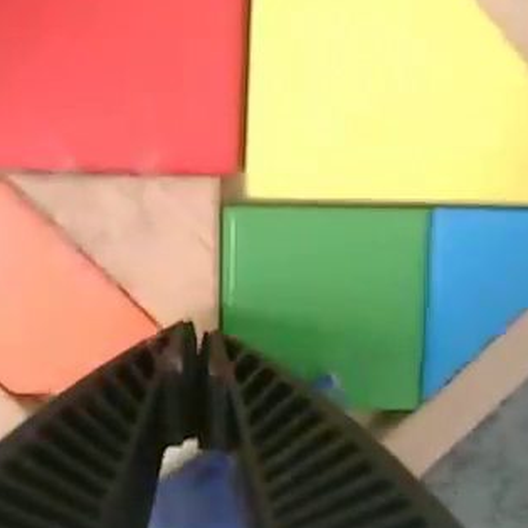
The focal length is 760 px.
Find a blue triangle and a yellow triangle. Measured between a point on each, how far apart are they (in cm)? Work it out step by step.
Blue triangle: pixel (496, 259), depth ≈ 13.2 cm
Yellow triangle: pixel (392, 93), depth ≈ 12.5 cm
Offset in the image plane ≈ 3.4 cm
Depth offset = 13.2 − 12.5 = 0.7 cm
Total distance = √(offset in the image plane² + depth offset²) = √(3.4² + 0.7²) = 3.5 cm
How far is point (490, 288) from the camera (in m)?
0.132
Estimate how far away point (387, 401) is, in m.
0.132
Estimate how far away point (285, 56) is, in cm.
12.2
